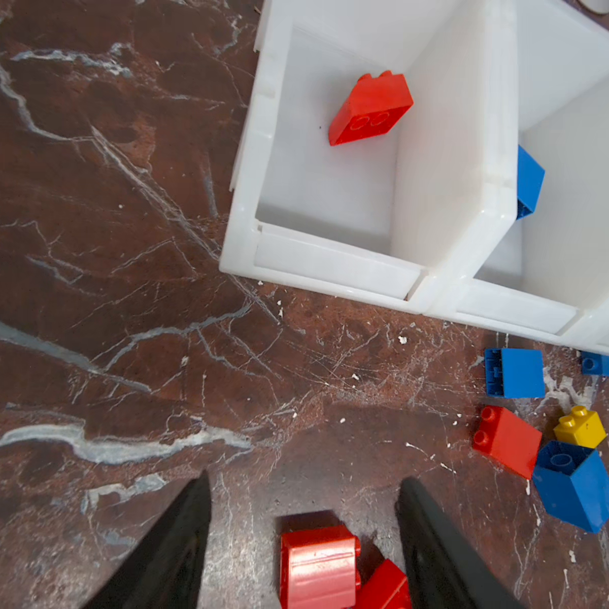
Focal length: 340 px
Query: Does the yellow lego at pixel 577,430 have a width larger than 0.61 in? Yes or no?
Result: Yes.
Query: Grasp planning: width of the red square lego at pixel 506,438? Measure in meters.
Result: 0.044
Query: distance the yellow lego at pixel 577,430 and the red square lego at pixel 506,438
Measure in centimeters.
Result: 7.0
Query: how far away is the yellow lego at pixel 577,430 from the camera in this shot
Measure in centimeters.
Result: 25.2
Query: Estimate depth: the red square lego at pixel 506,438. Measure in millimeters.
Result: 229
